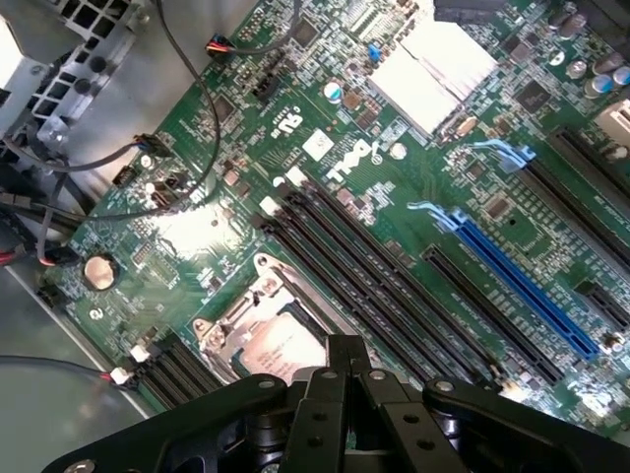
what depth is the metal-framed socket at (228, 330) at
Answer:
22.2 centimetres
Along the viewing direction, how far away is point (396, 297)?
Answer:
20.2 centimetres
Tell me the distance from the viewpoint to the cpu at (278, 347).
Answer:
21.4 centimetres
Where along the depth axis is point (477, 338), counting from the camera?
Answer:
20.1 centimetres
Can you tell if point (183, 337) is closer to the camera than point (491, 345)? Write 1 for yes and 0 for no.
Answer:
0
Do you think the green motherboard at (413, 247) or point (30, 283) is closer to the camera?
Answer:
The green motherboard at (413, 247)
